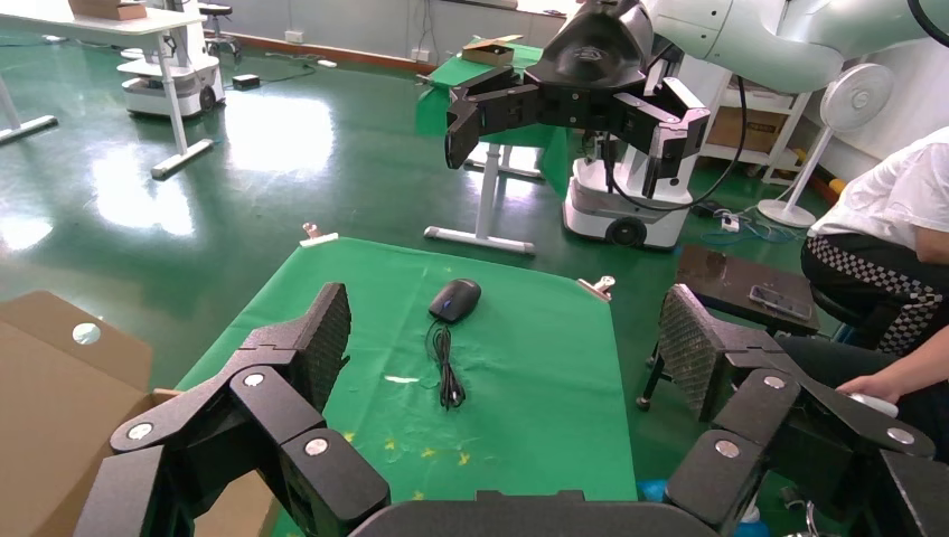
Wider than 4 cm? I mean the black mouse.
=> yes
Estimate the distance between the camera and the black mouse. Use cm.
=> 76.1
